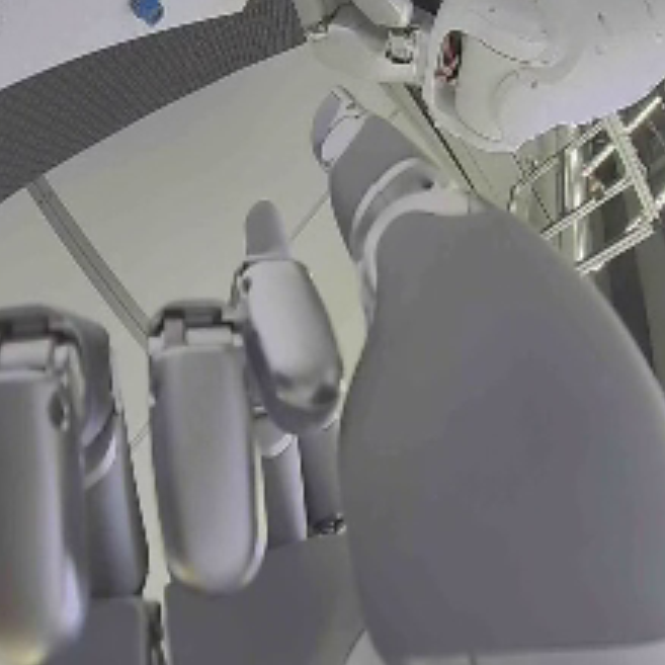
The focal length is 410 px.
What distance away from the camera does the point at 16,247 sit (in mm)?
841

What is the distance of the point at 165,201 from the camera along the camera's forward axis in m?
1.093

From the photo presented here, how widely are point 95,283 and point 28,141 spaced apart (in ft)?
2.556

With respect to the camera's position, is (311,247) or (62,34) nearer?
(62,34)

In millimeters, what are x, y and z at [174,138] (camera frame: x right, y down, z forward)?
(-468, -443, 1099)

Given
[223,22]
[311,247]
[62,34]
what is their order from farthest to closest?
[311,247]
[223,22]
[62,34]

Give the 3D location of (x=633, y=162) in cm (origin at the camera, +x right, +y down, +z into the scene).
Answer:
(99.3, -44.1, 107.9)

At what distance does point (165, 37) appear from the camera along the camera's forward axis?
1.075ft

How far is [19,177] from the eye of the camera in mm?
296

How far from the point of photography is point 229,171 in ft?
3.881

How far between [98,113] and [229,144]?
35.14 inches

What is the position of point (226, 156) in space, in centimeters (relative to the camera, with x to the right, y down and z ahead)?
(-32.6, -41.9, 117.5)

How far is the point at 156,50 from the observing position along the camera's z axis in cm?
33.3

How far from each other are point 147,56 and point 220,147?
0.886 meters

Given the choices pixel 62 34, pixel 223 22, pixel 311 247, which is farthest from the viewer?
pixel 311 247

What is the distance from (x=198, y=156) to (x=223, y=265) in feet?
0.889

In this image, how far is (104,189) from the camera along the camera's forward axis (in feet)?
3.278

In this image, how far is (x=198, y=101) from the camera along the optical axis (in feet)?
3.677

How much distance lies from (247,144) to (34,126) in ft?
3.256

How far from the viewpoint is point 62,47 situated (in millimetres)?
225

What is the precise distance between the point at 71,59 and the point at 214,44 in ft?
0.677
